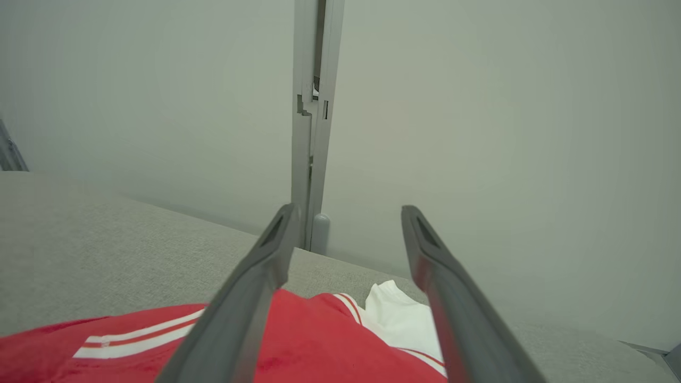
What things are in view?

There are two gripper fingers, red fabric with white stripes, a white piece of fabric, a grey surface, pale panels and a grey metal post.

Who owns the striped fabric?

The photo can't tell that.

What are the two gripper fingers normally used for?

They are used for grasping and holding objects.

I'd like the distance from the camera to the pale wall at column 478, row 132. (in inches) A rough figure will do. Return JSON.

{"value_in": 18}

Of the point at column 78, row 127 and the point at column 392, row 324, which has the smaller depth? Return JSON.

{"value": "point at column 392, row 324"}

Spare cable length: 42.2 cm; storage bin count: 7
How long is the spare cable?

42.2 cm

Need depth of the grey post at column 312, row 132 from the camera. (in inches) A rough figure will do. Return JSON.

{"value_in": 22}

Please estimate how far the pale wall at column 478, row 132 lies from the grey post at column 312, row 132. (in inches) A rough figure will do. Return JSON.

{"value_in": 13}

